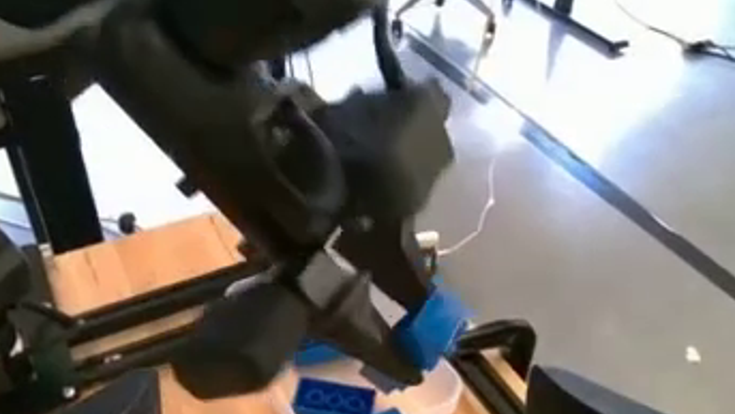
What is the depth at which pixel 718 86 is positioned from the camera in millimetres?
2981

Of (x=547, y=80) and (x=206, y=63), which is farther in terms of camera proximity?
(x=547, y=80)

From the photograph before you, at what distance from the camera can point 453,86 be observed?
291.9 cm

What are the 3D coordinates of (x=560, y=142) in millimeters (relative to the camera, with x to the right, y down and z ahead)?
(678, -221, 2617)

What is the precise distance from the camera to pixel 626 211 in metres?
2.302

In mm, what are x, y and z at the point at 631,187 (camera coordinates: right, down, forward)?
(851, -55, 2401)

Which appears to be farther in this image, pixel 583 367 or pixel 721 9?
pixel 721 9

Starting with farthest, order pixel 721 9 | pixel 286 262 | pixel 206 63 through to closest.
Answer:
pixel 721 9, pixel 286 262, pixel 206 63

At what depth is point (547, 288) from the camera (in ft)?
6.516

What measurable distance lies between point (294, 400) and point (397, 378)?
0.752 ft

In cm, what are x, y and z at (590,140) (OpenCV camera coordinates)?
(78.4, -22.8, 262.6)

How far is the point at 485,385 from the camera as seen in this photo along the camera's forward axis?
589mm

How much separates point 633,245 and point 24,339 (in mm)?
1959

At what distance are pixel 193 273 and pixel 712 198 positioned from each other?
211.2 centimetres

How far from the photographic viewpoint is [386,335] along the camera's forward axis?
333 mm

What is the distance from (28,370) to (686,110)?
277.0cm

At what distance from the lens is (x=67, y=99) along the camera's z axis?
2.764 ft

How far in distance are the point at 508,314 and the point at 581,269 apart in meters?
0.305

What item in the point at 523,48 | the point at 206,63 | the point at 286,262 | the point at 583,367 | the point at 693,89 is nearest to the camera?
the point at 206,63

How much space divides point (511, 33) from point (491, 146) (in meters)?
0.971

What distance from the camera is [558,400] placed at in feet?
0.318

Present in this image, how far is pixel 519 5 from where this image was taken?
3569mm

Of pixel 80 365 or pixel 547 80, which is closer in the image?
pixel 80 365
